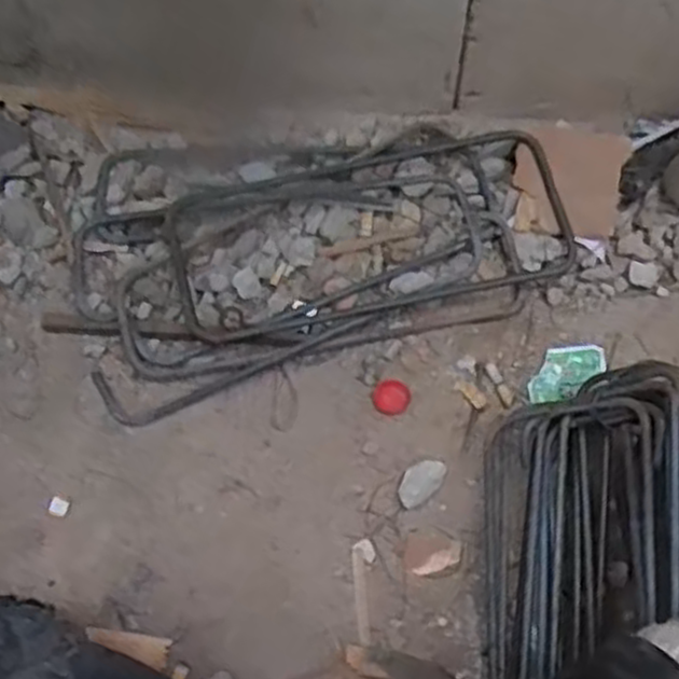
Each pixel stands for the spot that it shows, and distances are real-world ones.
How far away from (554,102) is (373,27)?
0.627 feet

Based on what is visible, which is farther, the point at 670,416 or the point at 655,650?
the point at 670,416

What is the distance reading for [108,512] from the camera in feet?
2.25

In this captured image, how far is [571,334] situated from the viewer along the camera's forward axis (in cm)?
74.5

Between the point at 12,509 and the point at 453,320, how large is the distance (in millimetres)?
405

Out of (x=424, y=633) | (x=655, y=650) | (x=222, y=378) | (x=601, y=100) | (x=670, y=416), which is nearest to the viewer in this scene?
(x=655, y=650)

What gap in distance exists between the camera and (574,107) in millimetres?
820

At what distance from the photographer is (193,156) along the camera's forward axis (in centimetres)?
83.7

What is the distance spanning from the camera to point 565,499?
2.072 feet

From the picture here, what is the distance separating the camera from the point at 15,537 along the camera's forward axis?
685 mm

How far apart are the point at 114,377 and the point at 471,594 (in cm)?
35.1

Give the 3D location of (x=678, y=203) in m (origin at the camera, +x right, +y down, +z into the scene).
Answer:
(0.314, -0.126, 0.774)

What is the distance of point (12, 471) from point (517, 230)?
1.605 ft

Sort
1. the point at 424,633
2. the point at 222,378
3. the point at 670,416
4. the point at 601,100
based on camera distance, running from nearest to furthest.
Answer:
the point at 670,416 < the point at 424,633 < the point at 222,378 < the point at 601,100

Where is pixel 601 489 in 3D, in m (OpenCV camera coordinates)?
(0.205, 0.117, 0.635)

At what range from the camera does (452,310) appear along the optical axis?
29.80 inches

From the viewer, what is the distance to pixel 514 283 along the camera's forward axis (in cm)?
76.5

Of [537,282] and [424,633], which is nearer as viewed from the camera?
[424,633]

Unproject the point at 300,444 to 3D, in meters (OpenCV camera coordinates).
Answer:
(-0.033, 0.090, 0.710)

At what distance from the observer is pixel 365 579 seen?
0.66m

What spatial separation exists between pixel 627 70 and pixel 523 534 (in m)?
0.44

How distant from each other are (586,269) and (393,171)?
20.5cm

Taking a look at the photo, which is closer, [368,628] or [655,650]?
[655,650]
